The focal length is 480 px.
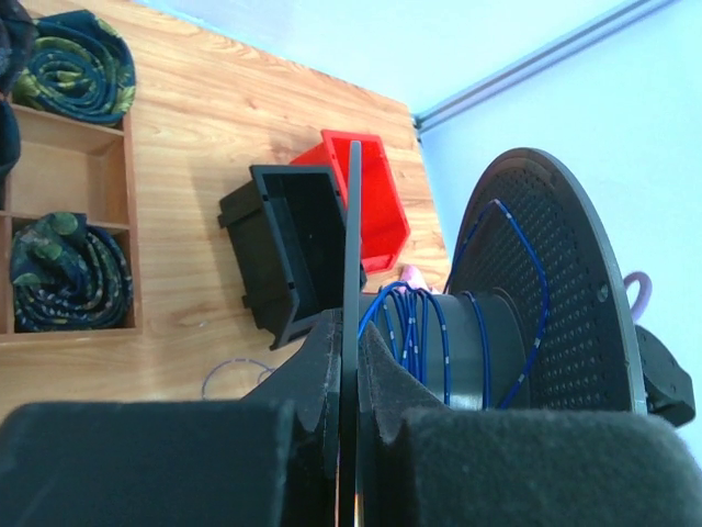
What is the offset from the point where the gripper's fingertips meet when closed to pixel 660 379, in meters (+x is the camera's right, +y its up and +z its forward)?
(0.207, -0.057, 0.163)

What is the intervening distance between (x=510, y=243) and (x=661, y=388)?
21.6 cm

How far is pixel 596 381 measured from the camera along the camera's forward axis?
0.381 ft

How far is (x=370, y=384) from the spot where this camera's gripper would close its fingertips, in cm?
6.0

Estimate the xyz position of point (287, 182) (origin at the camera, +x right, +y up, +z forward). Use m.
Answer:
(-0.071, 0.090, 0.535)

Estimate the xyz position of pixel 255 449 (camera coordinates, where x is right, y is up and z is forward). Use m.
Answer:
(-0.007, -0.013, 0.033)

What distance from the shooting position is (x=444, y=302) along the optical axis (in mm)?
178

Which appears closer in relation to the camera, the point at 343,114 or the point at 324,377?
the point at 324,377

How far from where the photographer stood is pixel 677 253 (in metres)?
0.712

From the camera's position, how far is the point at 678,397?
310mm

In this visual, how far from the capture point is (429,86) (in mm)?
861

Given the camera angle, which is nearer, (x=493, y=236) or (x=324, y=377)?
(x=324, y=377)

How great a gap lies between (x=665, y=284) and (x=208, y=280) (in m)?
0.675

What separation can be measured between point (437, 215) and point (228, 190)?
458mm

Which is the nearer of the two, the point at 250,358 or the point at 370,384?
the point at 370,384

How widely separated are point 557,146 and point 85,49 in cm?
71.9

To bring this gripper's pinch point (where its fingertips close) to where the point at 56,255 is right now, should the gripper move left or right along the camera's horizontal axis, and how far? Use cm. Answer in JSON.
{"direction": "left", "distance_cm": 19.9}

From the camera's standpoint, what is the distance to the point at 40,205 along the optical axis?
37.8 cm

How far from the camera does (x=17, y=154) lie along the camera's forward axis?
315 mm

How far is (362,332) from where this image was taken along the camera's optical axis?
0.127 m

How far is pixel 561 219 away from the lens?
0.141 metres

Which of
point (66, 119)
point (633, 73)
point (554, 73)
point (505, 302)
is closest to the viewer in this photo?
point (505, 302)

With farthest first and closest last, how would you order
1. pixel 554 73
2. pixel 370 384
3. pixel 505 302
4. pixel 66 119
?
pixel 554 73 > pixel 66 119 > pixel 505 302 > pixel 370 384

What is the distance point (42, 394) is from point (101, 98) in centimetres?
24.5

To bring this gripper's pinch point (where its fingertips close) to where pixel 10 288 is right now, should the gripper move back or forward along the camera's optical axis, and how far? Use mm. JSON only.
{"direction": "forward", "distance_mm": 158}

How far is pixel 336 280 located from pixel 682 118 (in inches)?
22.95

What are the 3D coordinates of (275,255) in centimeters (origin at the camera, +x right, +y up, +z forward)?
(-7.3, 0.8, 46.4)
